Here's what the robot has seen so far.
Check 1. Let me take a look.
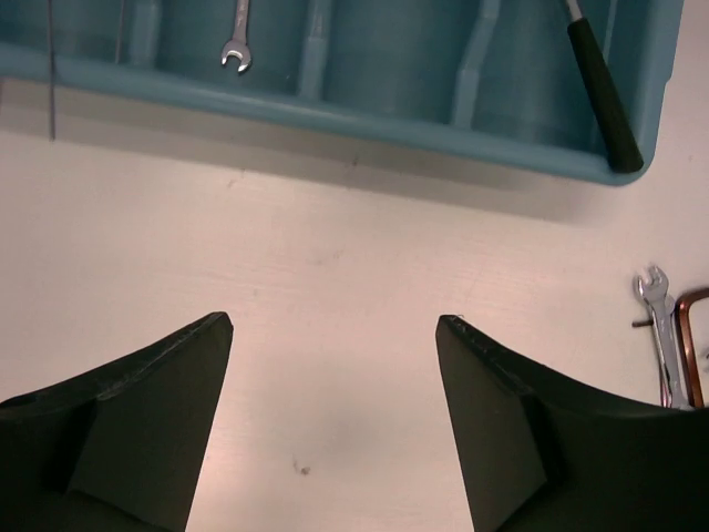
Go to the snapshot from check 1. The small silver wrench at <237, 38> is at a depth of 13.0 inches.
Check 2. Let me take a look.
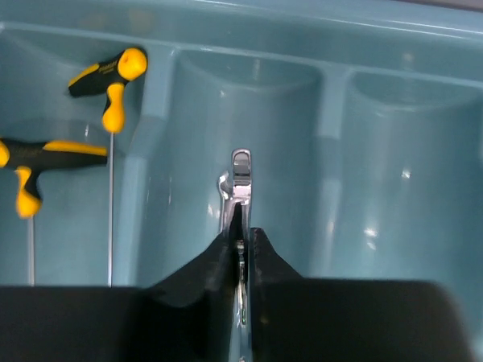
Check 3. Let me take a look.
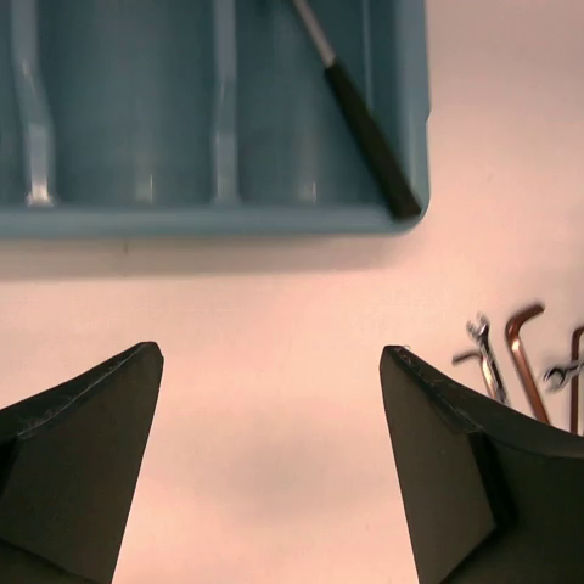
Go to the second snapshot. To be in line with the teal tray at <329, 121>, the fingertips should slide 2.2 inches right.
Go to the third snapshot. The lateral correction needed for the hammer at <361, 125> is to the right.
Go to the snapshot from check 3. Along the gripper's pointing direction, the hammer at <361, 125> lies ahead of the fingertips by 8.2 inches.
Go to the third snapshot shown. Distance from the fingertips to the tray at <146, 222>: 6.5 inches.
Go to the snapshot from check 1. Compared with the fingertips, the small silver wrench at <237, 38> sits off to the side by 3.3 inches left.
